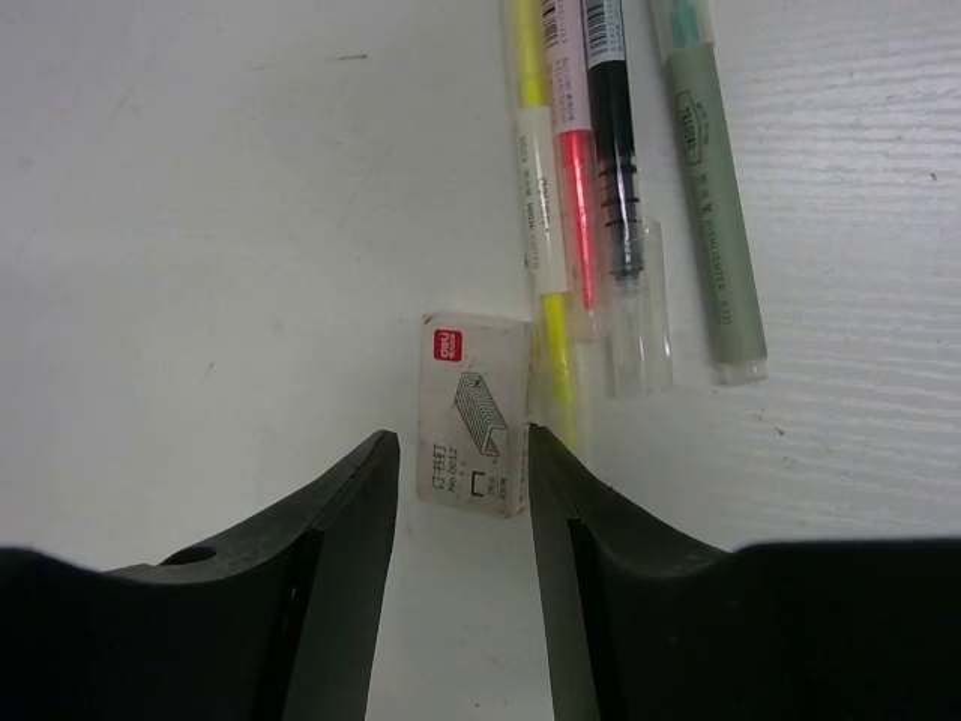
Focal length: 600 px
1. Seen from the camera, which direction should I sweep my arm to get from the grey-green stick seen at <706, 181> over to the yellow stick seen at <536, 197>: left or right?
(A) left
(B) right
A
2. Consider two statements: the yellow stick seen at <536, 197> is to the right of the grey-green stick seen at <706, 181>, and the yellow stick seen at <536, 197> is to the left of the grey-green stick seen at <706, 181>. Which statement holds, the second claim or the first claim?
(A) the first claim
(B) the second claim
B
